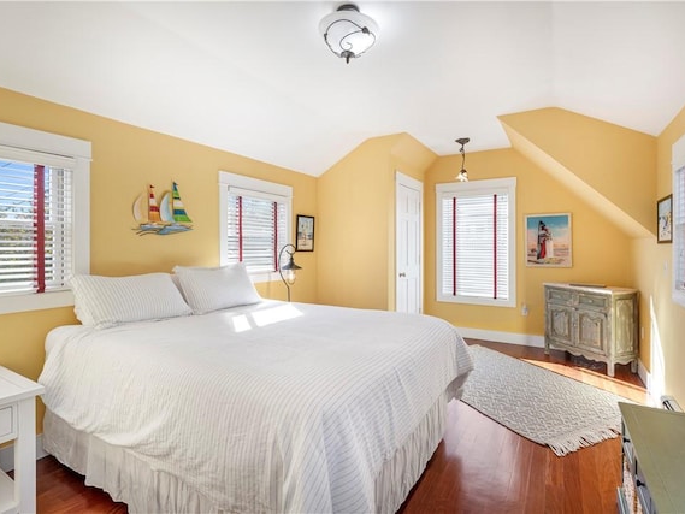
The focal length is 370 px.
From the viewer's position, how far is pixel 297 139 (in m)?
3.98

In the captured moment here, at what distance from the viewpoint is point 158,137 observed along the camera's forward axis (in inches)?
121

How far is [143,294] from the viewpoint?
98.6 inches

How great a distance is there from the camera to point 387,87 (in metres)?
3.05

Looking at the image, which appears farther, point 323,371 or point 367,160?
point 367,160

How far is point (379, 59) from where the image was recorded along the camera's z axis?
2.63 metres

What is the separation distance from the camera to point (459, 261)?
5.11 metres

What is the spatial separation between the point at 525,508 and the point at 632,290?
2884 millimetres

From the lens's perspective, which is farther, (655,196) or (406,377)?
(655,196)

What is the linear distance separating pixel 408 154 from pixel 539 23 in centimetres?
247

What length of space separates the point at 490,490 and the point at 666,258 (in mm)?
2295

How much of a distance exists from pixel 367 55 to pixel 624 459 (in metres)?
2.78

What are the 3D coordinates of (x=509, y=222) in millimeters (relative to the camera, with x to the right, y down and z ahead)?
(2174, -453, 4693)

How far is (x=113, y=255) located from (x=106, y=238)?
13 cm

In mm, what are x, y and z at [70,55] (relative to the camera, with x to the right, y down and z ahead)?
(-1634, -1210, 2253)

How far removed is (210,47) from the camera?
8.24 feet

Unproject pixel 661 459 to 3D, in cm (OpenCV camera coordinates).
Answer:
(108, 69, 121)

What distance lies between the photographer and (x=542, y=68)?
2637 millimetres

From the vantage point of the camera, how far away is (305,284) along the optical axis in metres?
4.68

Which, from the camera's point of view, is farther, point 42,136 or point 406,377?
point 42,136

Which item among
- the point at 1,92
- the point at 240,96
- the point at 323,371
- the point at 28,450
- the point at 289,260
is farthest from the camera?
the point at 289,260

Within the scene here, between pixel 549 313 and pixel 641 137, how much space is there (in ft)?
6.49

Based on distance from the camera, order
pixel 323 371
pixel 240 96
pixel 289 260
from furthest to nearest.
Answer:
pixel 289 260 → pixel 240 96 → pixel 323 371
